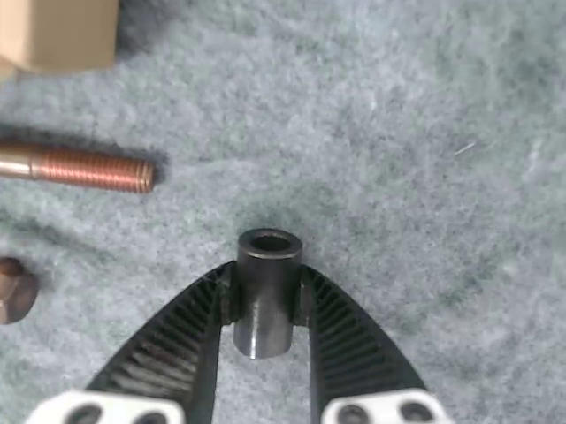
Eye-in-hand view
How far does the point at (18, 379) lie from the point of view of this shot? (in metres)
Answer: about 0.134 metres
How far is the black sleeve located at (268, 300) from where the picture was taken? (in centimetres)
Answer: about 11.0 centimetres
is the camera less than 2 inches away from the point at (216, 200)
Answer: no
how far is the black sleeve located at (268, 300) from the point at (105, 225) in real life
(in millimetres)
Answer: about 55 millimetres
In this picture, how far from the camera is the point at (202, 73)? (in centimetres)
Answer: about 10.8 centimetres
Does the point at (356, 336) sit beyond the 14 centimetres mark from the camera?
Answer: no
